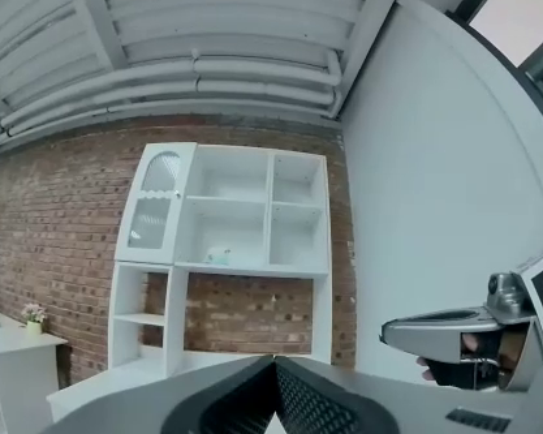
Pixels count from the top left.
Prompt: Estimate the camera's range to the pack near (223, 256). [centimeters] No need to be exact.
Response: 83 cm.

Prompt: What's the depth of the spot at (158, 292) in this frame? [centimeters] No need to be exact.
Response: I'd estimate 100 cm.

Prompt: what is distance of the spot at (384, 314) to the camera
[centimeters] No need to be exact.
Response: It's 84 cm away.

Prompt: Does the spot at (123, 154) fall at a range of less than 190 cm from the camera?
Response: yes

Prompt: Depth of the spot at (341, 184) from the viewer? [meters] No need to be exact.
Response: About 1.40 m from the camera.

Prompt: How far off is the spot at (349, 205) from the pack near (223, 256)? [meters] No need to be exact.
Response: About 0.95 m apart.

